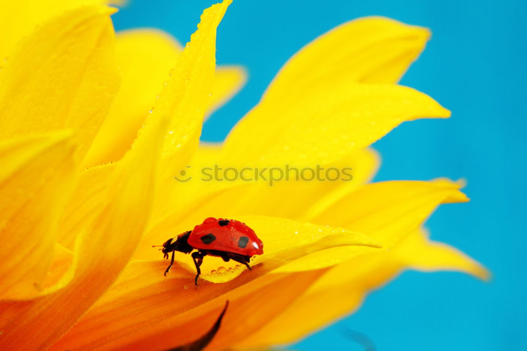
**Question:** The yellow petal near [178, 298] — depth?
**Answer:** Around 68 mm.

